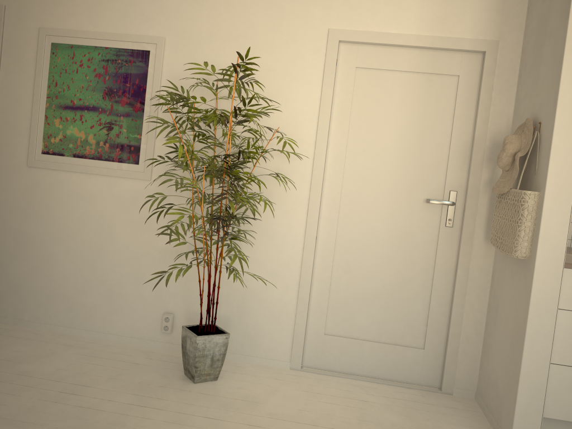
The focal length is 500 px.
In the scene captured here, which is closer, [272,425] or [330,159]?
[272,425]

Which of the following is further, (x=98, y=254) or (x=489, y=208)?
(x=98, y=254)

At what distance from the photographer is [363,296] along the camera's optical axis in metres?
2.95

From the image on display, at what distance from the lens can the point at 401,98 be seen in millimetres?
2889

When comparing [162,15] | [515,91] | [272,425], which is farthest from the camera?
[162,15]

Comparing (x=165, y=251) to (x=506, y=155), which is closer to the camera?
(x=506, y=155)

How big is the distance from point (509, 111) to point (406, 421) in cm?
176

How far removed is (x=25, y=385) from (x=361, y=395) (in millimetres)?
1702

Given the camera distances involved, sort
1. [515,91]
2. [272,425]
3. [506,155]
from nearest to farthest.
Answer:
[272,425]
[506,155]
[515,91]

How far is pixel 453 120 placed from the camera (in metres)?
2.85

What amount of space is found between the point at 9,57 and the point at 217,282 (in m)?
1.96

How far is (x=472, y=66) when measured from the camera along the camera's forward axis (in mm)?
2826

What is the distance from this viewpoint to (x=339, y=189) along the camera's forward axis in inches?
116

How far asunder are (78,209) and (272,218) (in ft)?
4.07

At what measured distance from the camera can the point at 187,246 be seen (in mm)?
3044

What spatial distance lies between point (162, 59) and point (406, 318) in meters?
2.14

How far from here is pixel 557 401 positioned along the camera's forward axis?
226 centimetres

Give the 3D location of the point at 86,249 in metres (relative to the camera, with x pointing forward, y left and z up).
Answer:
(3.13, 1.26, -0.24)

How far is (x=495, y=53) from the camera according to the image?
2771 mm

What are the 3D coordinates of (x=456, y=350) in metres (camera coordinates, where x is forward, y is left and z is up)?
(2.85, -0.98, -0.80)

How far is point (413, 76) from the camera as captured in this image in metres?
2.88

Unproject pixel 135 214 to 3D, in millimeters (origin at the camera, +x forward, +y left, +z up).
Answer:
(3082, 937, -24)

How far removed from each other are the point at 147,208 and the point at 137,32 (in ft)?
3.55
